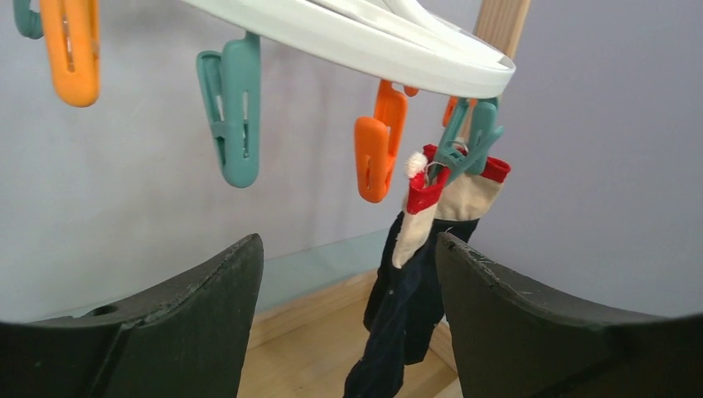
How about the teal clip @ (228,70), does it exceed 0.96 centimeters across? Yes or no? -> yes
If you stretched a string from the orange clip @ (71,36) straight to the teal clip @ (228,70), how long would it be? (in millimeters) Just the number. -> 68
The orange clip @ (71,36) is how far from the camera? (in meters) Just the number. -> 0.142
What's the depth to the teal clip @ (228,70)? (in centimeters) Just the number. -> 13.5
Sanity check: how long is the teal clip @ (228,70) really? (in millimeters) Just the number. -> 57
